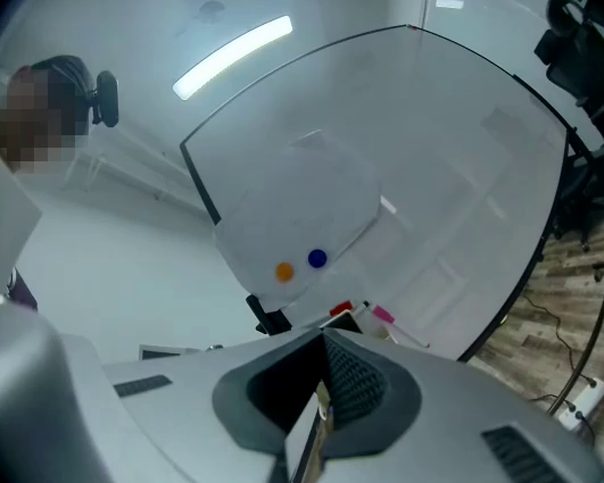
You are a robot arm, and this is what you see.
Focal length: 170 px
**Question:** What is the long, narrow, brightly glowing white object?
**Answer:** It is a ceiling light.

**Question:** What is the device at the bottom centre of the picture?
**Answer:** A gripper

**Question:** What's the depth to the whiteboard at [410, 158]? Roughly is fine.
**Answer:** ~11 in.

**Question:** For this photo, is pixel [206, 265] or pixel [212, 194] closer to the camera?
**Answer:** Pixel [212, 194].

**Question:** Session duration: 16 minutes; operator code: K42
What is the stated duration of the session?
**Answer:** 16 minutes

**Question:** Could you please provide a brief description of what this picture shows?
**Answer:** The picture shows a tilted, wide-angle view of a room with a large dark-framed whiteboard that has a white sheet and two round coloured pieces, one orange and one blue, on it.

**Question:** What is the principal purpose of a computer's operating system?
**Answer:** It manages the computer's hardware and provides services for running software.

